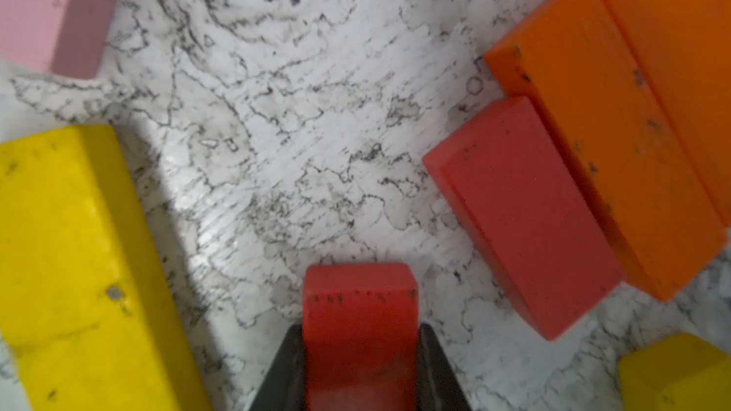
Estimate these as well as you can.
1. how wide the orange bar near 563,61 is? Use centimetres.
roughly 3.0 centimetres
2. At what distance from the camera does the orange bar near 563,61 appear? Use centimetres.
roughly 8.7 centimetres
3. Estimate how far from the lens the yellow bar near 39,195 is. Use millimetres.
roughly 70 millimetres
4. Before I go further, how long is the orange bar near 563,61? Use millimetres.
roughly 89 millimetres
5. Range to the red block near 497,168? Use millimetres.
roughly 86 millimetres
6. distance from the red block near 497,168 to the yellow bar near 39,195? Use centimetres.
roughly 10.6 centimetres
